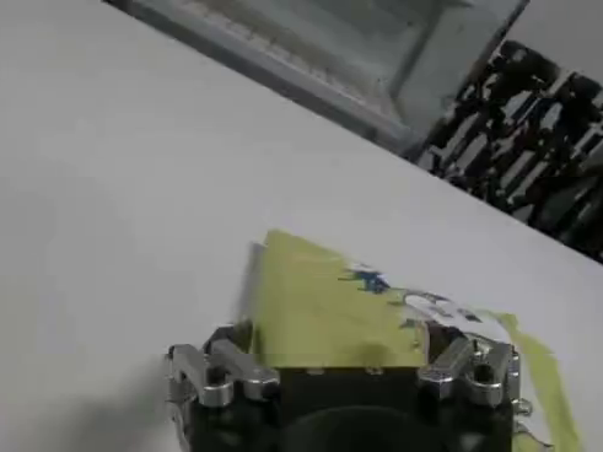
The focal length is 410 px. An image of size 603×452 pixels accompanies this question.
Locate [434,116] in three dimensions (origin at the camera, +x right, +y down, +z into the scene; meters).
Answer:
(0.330, -0.273, 1.001)

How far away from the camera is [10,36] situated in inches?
14.55

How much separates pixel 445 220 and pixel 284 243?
0.321 m

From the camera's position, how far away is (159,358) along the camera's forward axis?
203mm

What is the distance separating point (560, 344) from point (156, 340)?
1.385 ft

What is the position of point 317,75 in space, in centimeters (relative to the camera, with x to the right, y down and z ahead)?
(4.3, -40.2, 108.6)

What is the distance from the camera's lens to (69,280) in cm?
21.3

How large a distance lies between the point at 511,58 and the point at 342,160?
0.965 metres

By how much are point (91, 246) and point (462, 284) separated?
35.0 cm

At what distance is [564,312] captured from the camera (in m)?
0.501

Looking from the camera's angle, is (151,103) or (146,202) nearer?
(146,202)

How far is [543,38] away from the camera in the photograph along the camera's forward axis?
1.496 metres

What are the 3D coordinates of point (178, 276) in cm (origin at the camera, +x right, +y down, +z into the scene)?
(-7.5, 3.1, 24.9)

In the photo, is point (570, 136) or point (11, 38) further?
point (570, 136)

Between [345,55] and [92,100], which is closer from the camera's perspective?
[92,100]

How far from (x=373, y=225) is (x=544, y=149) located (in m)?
1.138

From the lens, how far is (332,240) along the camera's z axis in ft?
1.202

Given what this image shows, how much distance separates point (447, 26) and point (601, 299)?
2.940ft

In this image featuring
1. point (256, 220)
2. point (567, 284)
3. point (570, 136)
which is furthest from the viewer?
point (570, 136)

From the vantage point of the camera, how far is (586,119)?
121.7cm

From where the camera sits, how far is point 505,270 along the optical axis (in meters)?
0.508

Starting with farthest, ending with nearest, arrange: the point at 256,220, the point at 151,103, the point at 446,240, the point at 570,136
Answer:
1. the point at 570,136
2. the point at 446,240
3. the point at 151,103
4. the point at 256,220

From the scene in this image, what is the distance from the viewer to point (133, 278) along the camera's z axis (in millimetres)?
233
